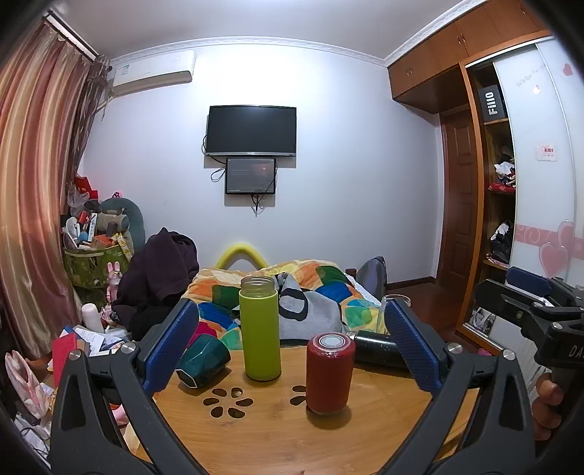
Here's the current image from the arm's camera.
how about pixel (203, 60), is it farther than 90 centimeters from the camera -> yes
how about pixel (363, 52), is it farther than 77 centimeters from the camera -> yes
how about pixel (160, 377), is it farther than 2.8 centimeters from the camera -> yes
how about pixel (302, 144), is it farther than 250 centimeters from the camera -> no
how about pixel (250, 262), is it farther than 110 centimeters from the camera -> yes
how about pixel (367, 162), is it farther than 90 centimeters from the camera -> yes
